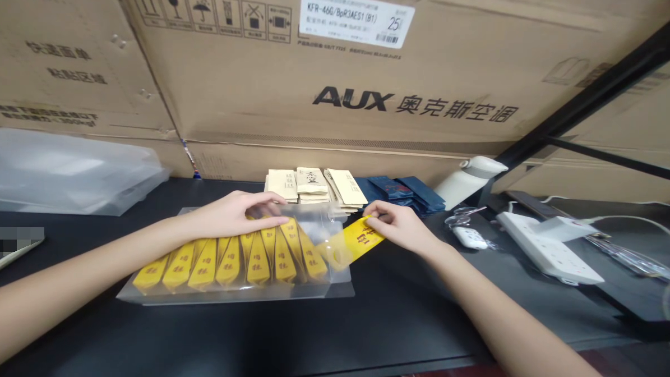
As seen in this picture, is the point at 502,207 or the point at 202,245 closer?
the point at 202,245

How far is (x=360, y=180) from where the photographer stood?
0.45 metres

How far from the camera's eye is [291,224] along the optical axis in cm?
25.7

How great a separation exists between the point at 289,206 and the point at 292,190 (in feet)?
0.14

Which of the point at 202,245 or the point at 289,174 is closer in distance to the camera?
the point at 202,245

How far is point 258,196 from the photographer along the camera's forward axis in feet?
0.76

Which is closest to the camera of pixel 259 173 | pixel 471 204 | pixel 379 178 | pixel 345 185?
pixel 345 185

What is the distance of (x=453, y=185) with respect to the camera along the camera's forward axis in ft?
1.44

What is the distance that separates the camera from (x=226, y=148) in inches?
13.30

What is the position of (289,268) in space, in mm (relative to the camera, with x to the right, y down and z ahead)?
(-55, 127, 205)

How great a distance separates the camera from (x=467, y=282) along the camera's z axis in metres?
0.24

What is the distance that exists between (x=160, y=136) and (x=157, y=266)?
301 millimetres

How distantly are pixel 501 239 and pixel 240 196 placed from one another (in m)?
0.56

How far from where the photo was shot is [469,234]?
0.40 meters

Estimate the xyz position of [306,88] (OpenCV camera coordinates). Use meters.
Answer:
(-0.045, -0.205, 0.271)

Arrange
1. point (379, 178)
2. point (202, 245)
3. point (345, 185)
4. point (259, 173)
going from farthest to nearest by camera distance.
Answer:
point (379, 178) → point (259, 173) → point (345, 185) → point (202, 245)

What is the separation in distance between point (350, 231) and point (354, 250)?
0.126 feet

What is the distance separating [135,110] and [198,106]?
10.6 cm

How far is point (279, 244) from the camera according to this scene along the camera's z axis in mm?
228

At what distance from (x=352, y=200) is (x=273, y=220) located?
0.534ft

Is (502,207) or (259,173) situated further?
(502,207)

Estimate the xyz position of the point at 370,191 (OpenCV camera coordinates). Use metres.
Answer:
(0.076, 0.009, 0.411)

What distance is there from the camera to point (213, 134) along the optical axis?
0.31 m
